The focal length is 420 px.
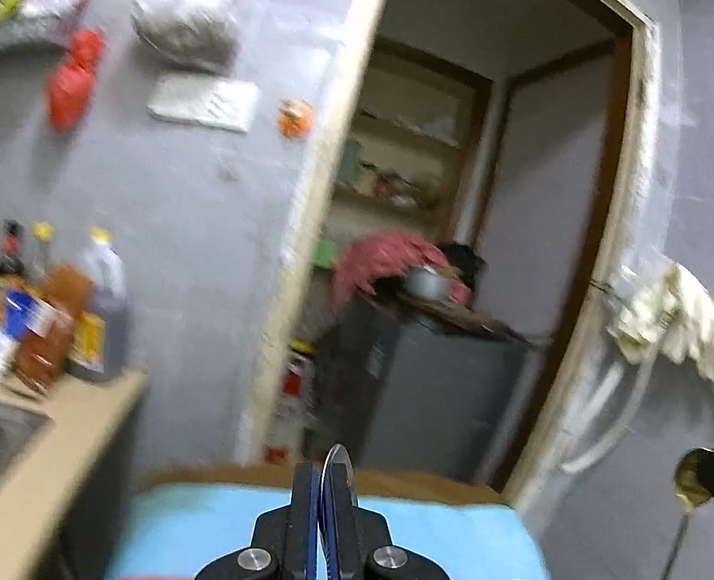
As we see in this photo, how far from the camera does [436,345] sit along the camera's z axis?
1226 millimetres

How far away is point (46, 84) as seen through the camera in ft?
1.870

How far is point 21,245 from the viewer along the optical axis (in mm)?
607

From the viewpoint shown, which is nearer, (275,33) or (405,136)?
(275,33)

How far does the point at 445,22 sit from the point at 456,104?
18.87 inches

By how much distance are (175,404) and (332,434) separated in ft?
3.281

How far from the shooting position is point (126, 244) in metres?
0.666

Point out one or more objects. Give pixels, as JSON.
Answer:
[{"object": "brass spoon", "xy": [688, 487]}]

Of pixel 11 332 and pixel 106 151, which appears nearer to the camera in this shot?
pixel 11 332

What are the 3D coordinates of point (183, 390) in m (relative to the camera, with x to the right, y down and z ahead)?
(-0.332, 0.185, 0.735)

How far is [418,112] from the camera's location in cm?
208.3

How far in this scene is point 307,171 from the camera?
2.358 ft

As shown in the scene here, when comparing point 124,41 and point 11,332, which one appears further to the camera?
point 124,41

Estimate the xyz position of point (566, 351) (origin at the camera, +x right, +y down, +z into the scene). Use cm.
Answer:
(53.7, 13.3, 96.6)

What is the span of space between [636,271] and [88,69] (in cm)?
117.1

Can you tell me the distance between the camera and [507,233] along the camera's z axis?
67.86 inches

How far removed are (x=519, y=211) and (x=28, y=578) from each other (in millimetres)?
1847

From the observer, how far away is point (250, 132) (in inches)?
26.73
